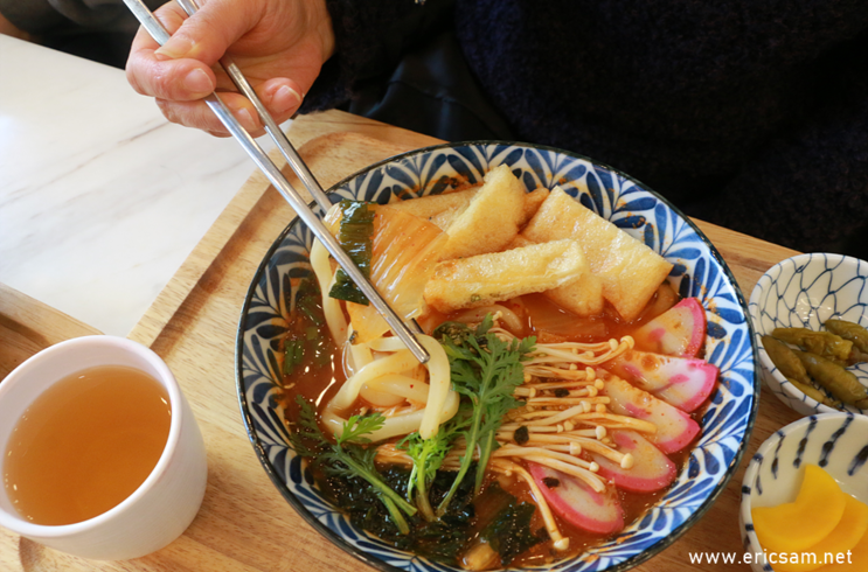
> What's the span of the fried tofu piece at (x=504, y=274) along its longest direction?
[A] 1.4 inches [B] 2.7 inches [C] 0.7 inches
[B] 2.7 inches
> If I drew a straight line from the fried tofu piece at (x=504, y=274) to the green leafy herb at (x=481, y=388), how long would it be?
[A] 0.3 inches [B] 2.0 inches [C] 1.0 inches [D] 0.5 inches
[B] 2.0 inches
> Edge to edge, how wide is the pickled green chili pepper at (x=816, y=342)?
0.4 inches
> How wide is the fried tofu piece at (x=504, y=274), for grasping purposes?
0.8 inches
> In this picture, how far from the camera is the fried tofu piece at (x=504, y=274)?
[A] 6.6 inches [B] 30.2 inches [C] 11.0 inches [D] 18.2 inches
[C] 11.0 inches
